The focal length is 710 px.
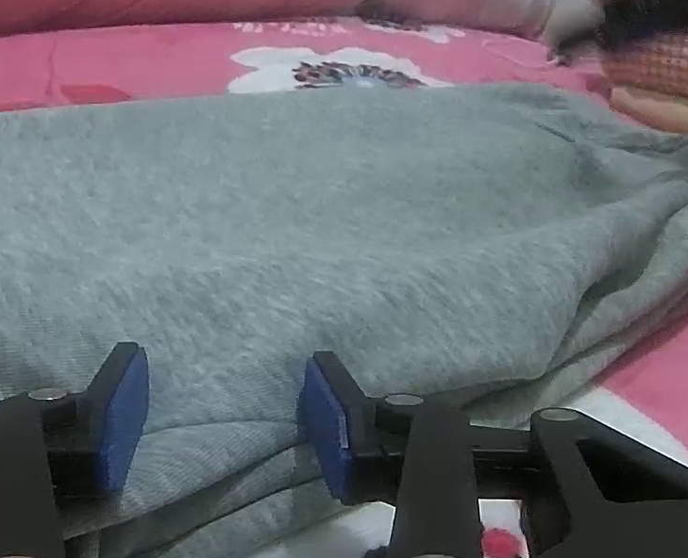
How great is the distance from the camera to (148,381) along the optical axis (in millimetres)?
135

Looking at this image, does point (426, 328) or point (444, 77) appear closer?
point (426, 328)

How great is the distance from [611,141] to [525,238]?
0.224m

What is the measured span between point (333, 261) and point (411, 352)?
0.037 m

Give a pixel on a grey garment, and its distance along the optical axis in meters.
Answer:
(224,196), 0.237 meters

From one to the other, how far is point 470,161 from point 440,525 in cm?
25.2

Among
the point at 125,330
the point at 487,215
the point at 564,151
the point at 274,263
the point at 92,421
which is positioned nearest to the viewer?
the point at 92,421

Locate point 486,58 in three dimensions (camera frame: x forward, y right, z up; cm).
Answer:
(81.9, 17.8, 26.0)

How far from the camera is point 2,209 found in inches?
7.61

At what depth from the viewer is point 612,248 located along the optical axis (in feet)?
0.741

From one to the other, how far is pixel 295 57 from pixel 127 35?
0.505ft

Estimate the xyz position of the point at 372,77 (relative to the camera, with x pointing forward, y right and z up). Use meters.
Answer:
(0.600, 0.027, 0.173)

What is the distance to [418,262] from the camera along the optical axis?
199 mm

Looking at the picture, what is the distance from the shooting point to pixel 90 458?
9.4 centimetres

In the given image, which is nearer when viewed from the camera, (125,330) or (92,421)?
(92,421)

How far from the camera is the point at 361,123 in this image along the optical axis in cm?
33.7

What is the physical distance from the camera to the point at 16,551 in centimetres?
6.4

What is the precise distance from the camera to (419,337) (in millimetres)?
178
